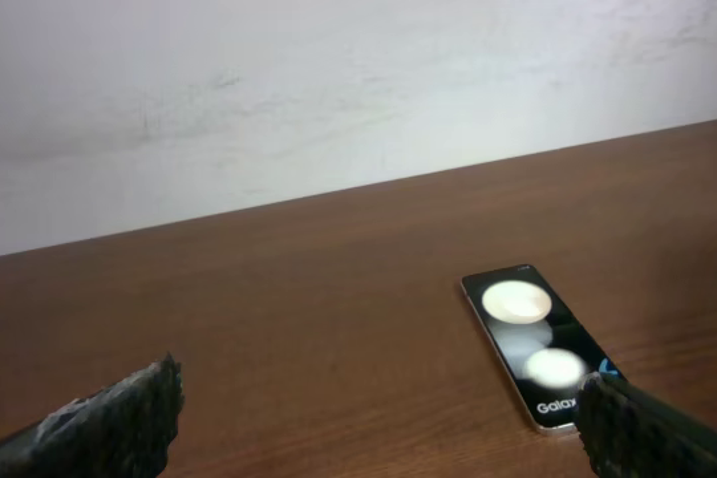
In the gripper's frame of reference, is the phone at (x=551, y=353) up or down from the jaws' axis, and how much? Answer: Move 137 mm down.
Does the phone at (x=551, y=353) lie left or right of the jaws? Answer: Right.
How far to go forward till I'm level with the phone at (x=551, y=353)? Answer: I'd say 171 mm.
